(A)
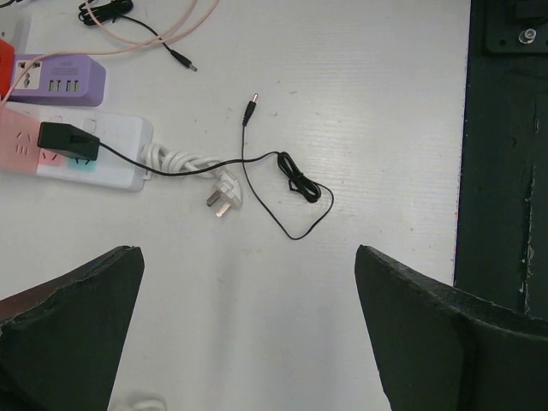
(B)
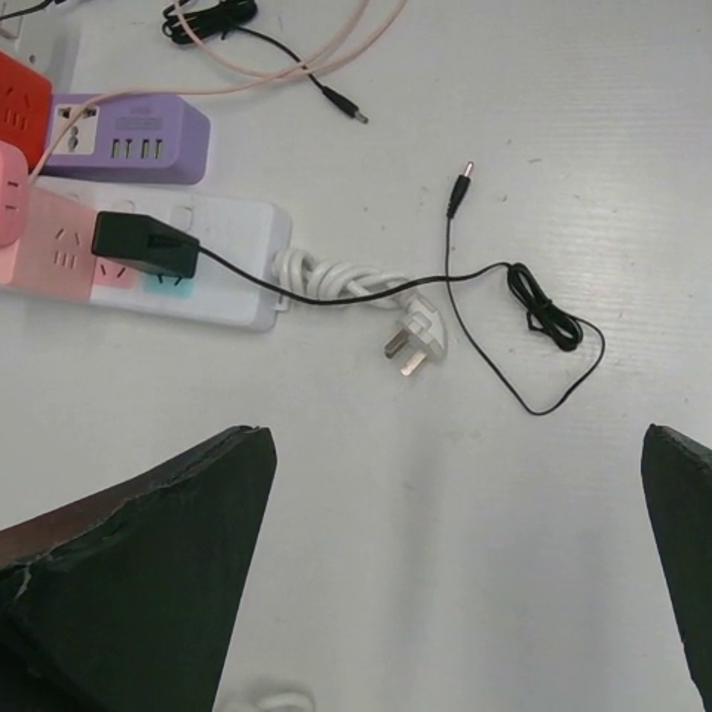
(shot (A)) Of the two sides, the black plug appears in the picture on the left.
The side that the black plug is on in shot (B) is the left.
